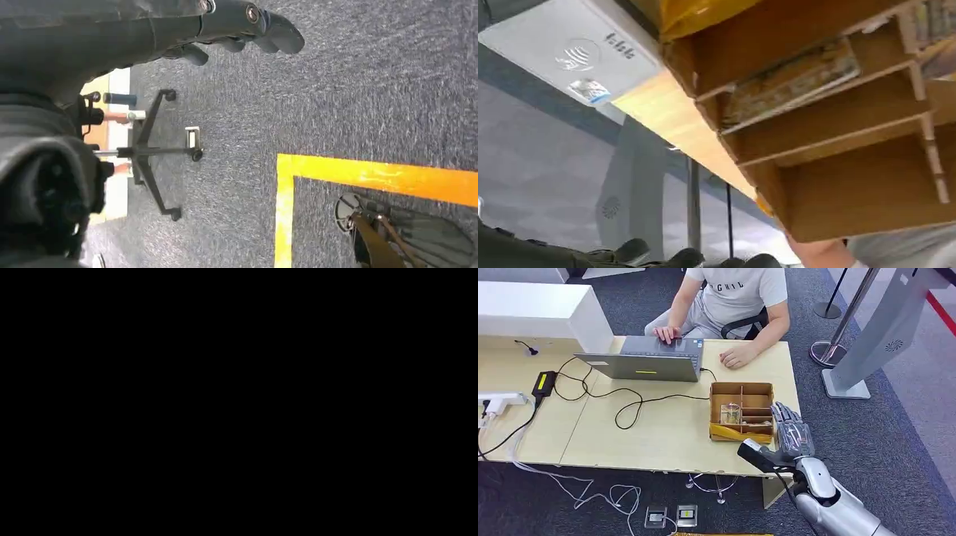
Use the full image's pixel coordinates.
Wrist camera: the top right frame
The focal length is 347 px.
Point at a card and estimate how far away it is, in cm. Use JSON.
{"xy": [789, 71], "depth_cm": 16.1}
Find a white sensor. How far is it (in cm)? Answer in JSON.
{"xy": [570, 48], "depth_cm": 21.0}
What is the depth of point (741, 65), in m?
0.165
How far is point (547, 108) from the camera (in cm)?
163.7
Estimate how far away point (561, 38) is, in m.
0.202
